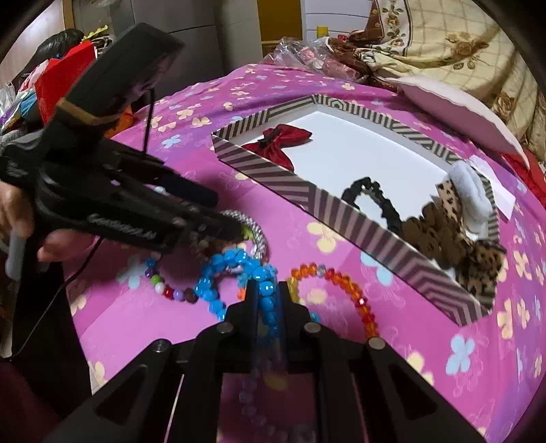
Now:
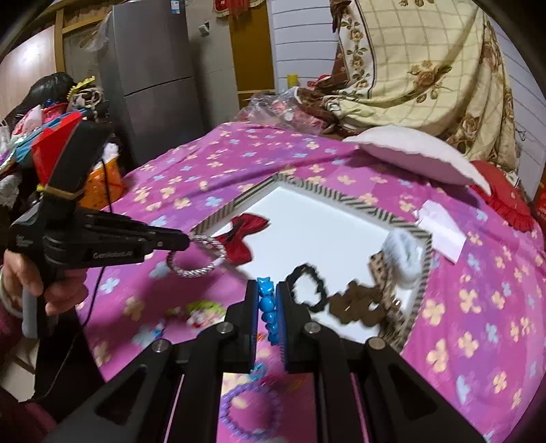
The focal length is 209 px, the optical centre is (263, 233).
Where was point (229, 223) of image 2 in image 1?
[261, 135]
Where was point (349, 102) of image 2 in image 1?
[384, 56]
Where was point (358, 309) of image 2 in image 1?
[440, 240]
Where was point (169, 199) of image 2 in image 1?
[185, 119]
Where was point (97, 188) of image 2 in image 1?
hidden
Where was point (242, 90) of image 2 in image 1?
[266, 40]
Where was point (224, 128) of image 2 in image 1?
[249, 67]
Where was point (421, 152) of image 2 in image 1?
[467, 105]
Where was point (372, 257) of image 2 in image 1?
[439, 186]
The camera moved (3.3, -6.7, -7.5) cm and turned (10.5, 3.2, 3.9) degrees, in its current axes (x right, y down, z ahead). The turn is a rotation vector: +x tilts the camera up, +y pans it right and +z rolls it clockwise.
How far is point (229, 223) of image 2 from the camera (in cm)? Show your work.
Same point in image 1: (261, 135)
Lens distortion: too large to triangulate
Depth by eye ≈ 37.1 cm
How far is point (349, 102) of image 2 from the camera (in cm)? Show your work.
Same point in image 1: (384, 56)
Lens distortion: too large to triangulate
Depth by eye ≈ 71.9 cm
